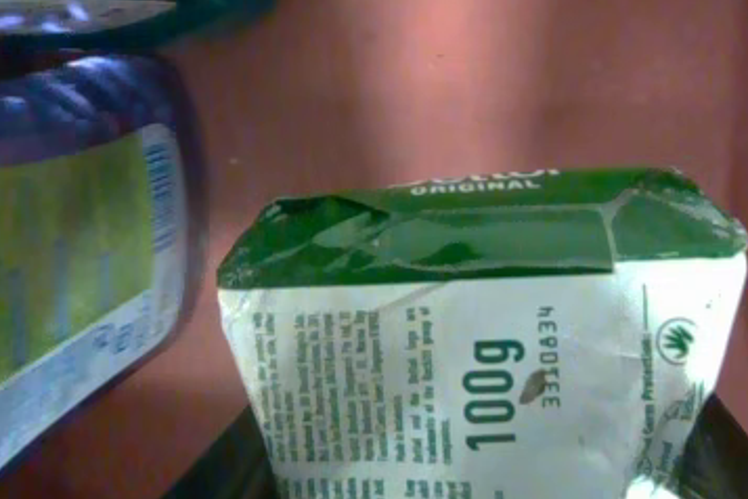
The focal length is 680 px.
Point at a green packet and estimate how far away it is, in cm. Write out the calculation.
Position in the image: (478, 319)
Endpoints: (235, 355), (721, 355)
Apparent span = 721 - 235 = 486 px
True span ≈ 4.7 cm
Distance from the camera = focal length · true span / apparent span = 680 · 4.7 / 486 = 6.6 cm
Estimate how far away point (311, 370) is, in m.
0.067
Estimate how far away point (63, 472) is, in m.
0.211
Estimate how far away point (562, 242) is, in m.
0.065
